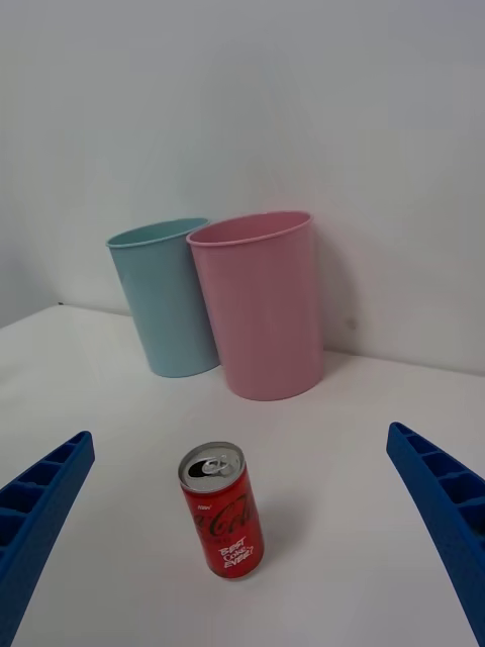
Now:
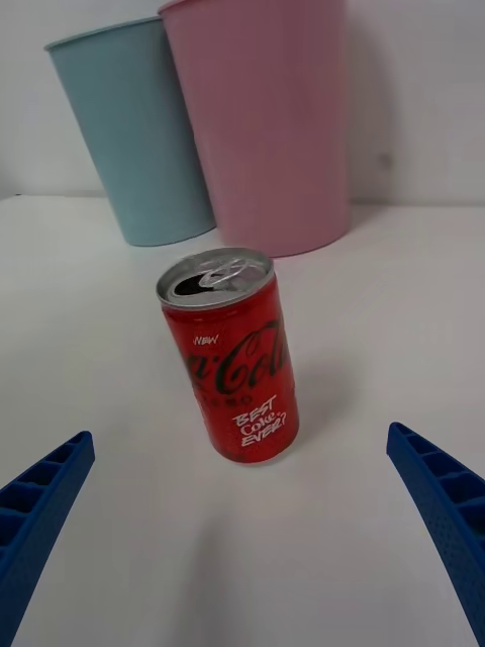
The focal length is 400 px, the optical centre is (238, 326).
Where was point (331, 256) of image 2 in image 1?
[305, 404]
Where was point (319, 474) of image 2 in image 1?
[273, 589]
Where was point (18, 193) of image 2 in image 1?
[60, 302]
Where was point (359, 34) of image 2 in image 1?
[327, 243]
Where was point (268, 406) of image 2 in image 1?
[240, 543]
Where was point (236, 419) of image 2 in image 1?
[221, 550]
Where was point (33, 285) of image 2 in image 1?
[78, 407]
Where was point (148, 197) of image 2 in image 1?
[170, 344]
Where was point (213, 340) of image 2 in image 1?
[208, 507]
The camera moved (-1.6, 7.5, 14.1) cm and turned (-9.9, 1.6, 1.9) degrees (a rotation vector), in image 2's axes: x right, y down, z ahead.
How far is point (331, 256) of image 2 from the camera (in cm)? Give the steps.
Same point in image 1: (305, 404)
Lens distortion: small
Without the rotation = (305, 404) rotated by (9.9, -1.6, -1.9) degrees = (294, 332)
Parallax in y = 332 - 256 = 76 px
Pixels from centre = 332 - 326 = 6 px
Depth = (focal length * move down - pixels from centre * move ahead) / parallax = (400 * 7.5 - 6 * 14.1) / 76 = (3000 - 84.6) / 76 = 2915.4 / 76 = 38.4 cm
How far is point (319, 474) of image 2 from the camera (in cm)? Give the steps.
Same point in image 1: (273, 589)
Lens distortion: small
Without the rotation = (273, 589) rotated by (9.9, -1.6, -1.9) degrees = (266, 498)
Parallax in x = 266 - 319 = -53 px
Pixels from centre = 266 - 238 = 28 px
Depth = (focal length * move right - pixels from centre * move ahead) / parallax = (400 * (-1.6) - 28 * 14.1) / (-53) = (-640 - 394.8) / (-53) = -1034.8 / (-53) = 19.5 cm
